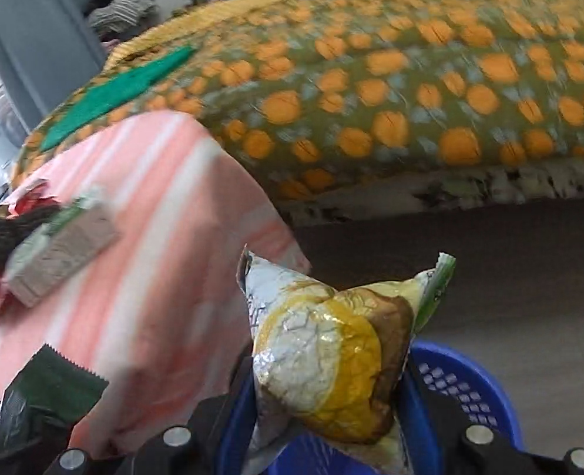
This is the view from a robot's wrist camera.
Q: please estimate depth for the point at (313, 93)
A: 458 mm
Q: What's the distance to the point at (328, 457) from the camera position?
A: 430 mm
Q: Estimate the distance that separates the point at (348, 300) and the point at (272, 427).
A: 48 mm
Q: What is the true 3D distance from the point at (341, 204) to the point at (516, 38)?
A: 406 mm
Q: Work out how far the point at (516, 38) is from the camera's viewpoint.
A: 382 mm
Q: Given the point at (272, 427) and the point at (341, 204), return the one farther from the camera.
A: the point at (341, 204)
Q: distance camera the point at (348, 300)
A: 105 mm
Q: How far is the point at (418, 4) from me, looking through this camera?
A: 534 mm
